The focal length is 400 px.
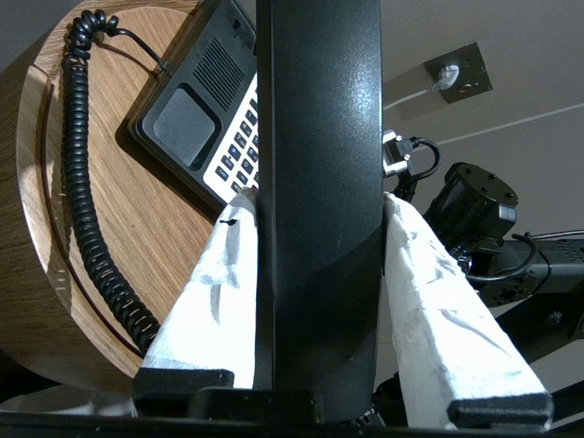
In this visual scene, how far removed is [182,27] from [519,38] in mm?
595

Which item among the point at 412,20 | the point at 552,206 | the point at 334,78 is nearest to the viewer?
the point at 334,78

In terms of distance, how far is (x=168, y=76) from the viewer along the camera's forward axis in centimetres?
33.9

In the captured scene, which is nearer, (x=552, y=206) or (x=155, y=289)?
(x=155, y=289)

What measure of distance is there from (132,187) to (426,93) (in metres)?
0.691

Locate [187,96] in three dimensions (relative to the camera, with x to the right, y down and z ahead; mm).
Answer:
(-92, -107, 345)

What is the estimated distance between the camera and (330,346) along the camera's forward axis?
5.35 inches

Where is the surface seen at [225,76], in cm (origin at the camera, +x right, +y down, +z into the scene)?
(-6.4, -13.7, 38.2)

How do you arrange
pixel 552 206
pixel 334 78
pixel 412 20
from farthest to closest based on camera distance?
1. pixel 552 206
2. pixel 412 20
3. pixel 334 78

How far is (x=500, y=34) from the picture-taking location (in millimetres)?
673

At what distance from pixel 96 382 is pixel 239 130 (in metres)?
0.257

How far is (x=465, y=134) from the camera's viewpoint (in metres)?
1.043

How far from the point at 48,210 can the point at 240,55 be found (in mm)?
242

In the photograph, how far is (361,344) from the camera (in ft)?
0.452

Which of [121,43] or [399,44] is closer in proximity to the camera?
[121,43]

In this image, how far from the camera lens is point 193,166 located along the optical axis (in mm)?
345

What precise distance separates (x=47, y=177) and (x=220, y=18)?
0.746ft

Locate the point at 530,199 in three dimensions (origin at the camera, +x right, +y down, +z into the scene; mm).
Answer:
(531, -43, 886)

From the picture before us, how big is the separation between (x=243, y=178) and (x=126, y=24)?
16.9 centimetres

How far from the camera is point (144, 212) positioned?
12.90 inches

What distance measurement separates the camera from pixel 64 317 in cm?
26.1

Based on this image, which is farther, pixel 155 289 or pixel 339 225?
pixel 155 289

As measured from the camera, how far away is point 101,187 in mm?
300
